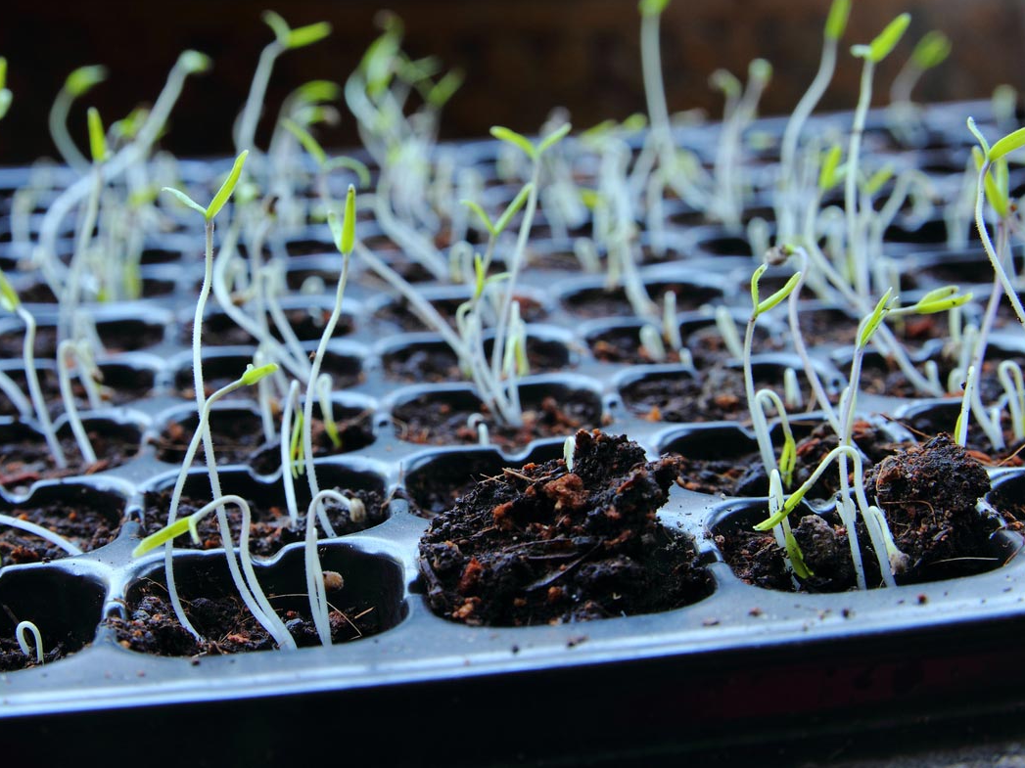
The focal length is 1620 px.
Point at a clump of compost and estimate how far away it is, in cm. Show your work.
Pixel: (562, 541)
Edges: (422, 565), (687, 536)
Apparent size = √((687 - 422)² + (565 - 536)²) = 267 px
True size ≈ 3.4 cm
Distance from the camera = focal length × true size / apparent size = 1620 × 3.4 / 267 = 20.6 cm
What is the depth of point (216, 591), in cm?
22.2
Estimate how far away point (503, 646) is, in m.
0.19
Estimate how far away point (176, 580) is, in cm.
22.1
